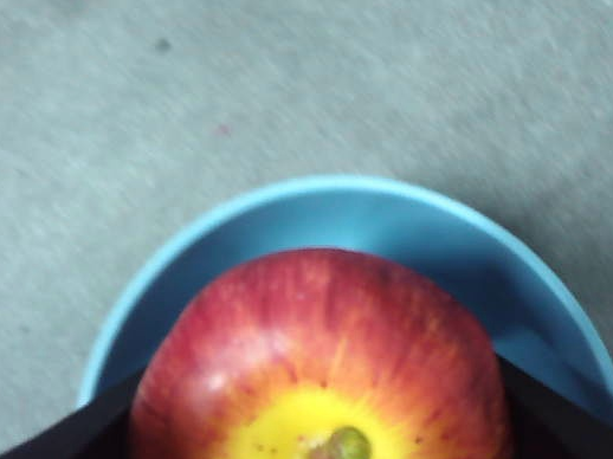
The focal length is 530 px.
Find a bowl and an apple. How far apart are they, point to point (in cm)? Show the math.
Bowl: pixel (401, 221), depth ≈ 13.3 cm
Apple: pixel (322, 392), depth ≈ 8.5 cm
Difference across the image ≈ 3.5 cm
Depth difference = 13.3 − 8.5 = 4.8 cm
Straight-line distance = √(difference across the image² + depth difference²) = √(3.5² + 4.8²) = 5.9 cm
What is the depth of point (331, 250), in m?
0.099
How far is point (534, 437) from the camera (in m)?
0.093
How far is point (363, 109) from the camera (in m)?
0.186
